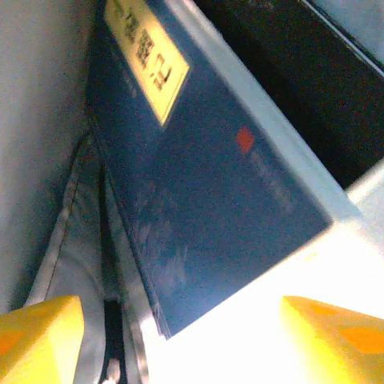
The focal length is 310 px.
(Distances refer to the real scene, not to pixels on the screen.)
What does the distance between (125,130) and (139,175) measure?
2.9cm

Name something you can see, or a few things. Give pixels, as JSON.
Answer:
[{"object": "navy book", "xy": [205, 193]}, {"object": "pale label", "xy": [150, 56]}]

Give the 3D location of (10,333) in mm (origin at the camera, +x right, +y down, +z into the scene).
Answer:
(-41, 32, 68)

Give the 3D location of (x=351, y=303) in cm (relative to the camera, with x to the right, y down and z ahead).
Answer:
(6.6, 4.6, 13.2)

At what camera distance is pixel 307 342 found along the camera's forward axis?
0.249 ft

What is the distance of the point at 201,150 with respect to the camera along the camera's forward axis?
0.115 metres

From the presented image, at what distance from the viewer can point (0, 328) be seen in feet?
0.230

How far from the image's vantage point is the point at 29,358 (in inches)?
2.43

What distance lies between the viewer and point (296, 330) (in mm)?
82

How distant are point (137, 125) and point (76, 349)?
0.350 ft

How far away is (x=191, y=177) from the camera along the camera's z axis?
122mm

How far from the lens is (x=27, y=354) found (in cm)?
6.1

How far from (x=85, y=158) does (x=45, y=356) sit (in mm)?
192

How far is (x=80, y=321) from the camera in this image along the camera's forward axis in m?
0.092

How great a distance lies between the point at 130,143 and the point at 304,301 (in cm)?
11.8
